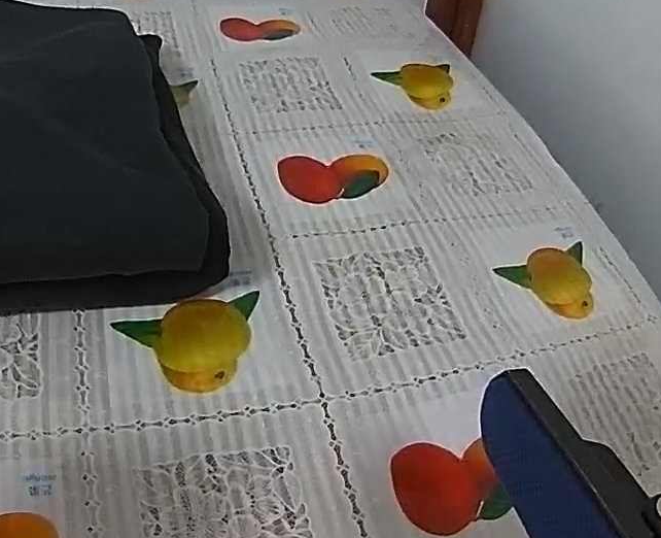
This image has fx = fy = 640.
80 cm — is the spot at pixel (497, 237) closer than that to the camera?
1: No 2: Yes
2
Depth difference? the spot at pixel (484, 227) vs. the spot at pixel (301, 300).
1: 3.6 cm 2: 7.1 cm
2
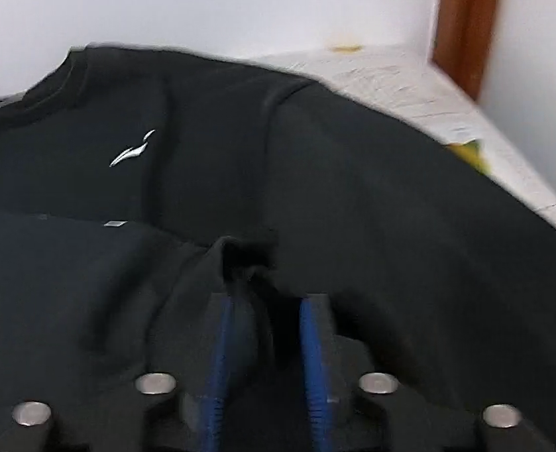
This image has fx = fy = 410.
11 cm — is the spot at pixel (67, 226) closer than that to the camera?
1: No 2: Yes
1
Depth difference? the spot at pixel (454, 20) vs. the spot at pixel (15, 353).
1: 2.3 cm 2: 19.1 cm 3: 9.4 cm 4: 4.6 cm
2
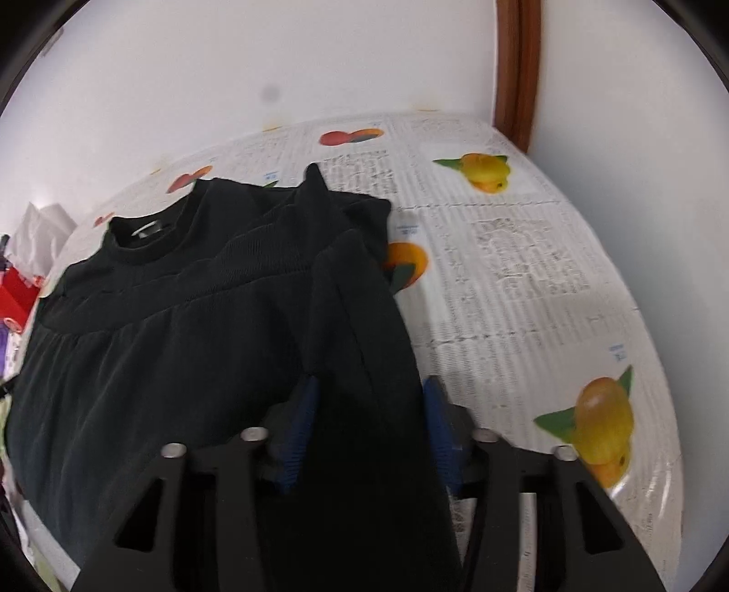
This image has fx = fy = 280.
34 cm — is the spot at pixel (155, 298) closer than that to the camera?
1: No 2: Yes
2
Depth difference? the spot at pixel (593, 181) vs. the spot at pixel (598, 274).
1: 2.6 cm 2: 3.7 cm 3: 5.3 cm 4: 7.6 cm
4
